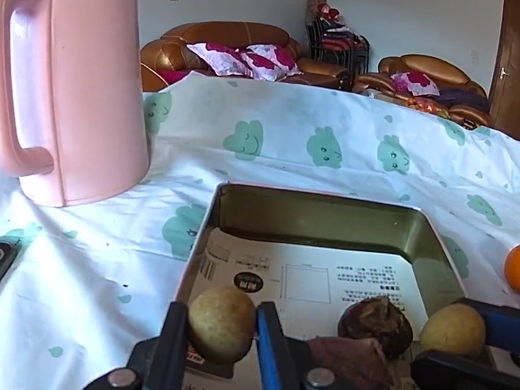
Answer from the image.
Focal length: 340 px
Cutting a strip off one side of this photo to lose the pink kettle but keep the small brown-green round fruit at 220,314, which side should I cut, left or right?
Left.
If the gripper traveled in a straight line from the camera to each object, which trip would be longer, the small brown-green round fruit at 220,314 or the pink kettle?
The pink kettle.
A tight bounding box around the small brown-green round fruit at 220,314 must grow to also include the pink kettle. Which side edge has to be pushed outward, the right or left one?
Left.
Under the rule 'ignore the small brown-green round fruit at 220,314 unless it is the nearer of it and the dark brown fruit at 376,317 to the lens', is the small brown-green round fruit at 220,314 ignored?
No.
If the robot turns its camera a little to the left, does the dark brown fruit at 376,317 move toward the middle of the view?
No.
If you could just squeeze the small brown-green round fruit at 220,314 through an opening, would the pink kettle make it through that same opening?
No.
